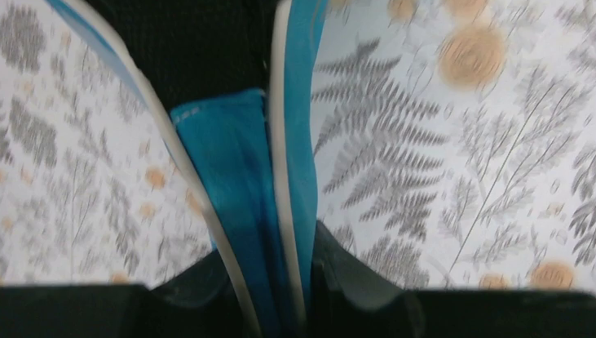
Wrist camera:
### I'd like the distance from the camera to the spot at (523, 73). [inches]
9.1 inches from the camera.

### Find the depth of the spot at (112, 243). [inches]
It's about 14.3 inches away.

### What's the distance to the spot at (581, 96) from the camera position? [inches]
It's 8.9 inches away.

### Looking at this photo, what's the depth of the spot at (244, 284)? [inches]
Around 2.9 inches.

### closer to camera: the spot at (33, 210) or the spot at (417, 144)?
The nearer one is the spot at (417, 144).

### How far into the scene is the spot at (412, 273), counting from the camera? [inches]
It's roughly 11.4 inches from the lens.

